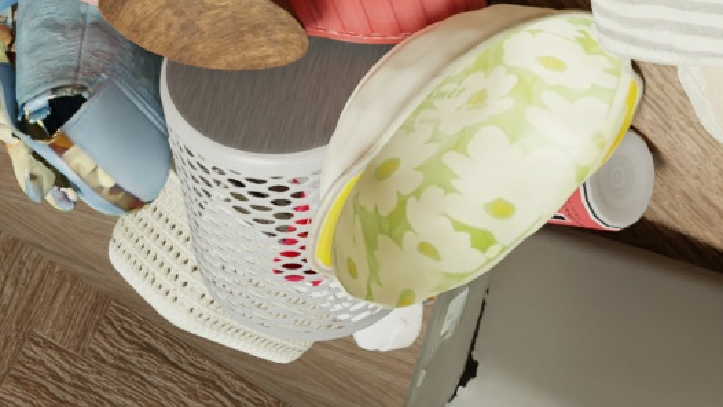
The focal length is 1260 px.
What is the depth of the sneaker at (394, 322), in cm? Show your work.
Edge pixels: (318, 213), (399, 350)
Actual size across the line of sight ≈ 12.1 cm
Apparent size = √((399 - 318)² + (350 - 213)²) = 159 px
Distance from the camera = focal length · actual size / apparent size = 1260 · 12.1 / 159 = 95.9 cm
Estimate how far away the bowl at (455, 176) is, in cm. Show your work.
Edge pixels: (330, 274), (591, 14)
Actual size across the line of sight ≈ 18.9 cm
Apparent size = √((591 - 330)² + (274 - 14)²) = 368 px
Distance from the camera = focal length · actual size / apparent size = 1260 · 18.9 / 368 = 64.7 cm
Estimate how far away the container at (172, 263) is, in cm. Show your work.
Edge pixels: (163, 186), (299, 358)
Actual size across the line of sight ≈ 20.3 cm
Apparent size = √((299 - 163)² + (358 - 186)²) = 219 px
Distance from the camera = focal length · actual size / apparent size = 1260 · 20.3 / 219 = 116.8 cm
